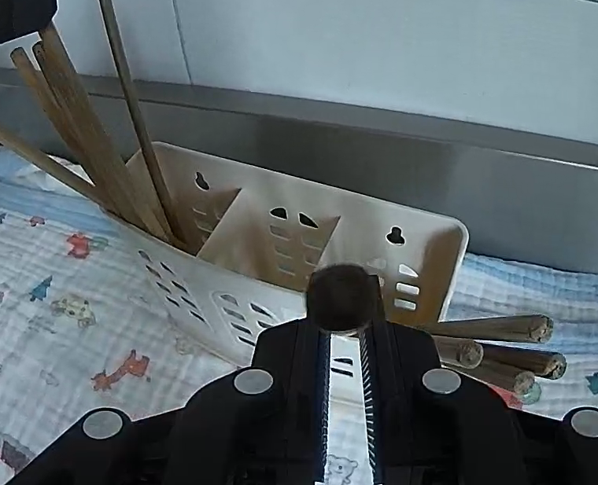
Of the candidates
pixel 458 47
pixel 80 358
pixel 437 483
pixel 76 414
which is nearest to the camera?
pixel 437 483

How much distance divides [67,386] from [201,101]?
0.25 m

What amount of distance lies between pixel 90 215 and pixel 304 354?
1.335 feet

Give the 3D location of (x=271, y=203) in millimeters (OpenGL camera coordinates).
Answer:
(-16, 22, -281)

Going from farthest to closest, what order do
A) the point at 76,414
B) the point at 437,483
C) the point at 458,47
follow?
the point at 76,414
the point at 458,47
the point at 437,483

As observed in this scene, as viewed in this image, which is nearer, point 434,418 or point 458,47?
point 434,418

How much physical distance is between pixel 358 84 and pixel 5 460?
39.4 cm

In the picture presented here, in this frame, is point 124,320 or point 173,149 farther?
point 124,320

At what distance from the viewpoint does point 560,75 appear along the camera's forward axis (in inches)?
10.60

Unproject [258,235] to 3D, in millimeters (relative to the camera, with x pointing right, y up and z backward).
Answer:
(-25, 4, -300)

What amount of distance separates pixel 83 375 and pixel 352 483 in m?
0.21

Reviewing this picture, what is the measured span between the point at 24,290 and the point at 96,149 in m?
0.26

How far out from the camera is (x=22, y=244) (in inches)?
16.80

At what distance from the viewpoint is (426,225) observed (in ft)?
0.79

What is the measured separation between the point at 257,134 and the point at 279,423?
30.5cm

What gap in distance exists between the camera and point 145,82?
1.270ft

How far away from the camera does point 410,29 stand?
0.925 feet

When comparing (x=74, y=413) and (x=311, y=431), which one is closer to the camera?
(x=311, y=431)

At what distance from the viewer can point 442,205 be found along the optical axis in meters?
0.36

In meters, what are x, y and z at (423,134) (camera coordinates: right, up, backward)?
(0.086, 0.074, -0.320)

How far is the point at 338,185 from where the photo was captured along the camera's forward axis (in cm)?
37.3

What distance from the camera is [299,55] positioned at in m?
0.33

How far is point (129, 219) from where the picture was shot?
251 millimetres
